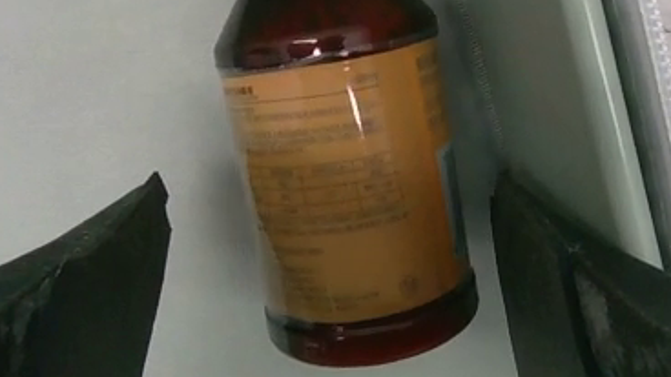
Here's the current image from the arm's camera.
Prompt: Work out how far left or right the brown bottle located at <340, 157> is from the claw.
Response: 0.3 cm to the right

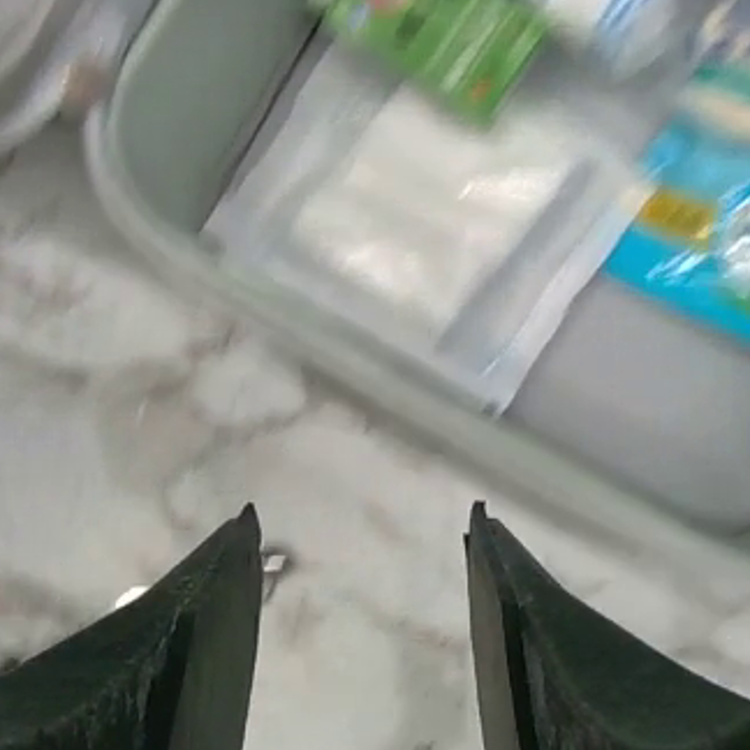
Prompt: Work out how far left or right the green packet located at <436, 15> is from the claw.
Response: 1.8 cm to the right

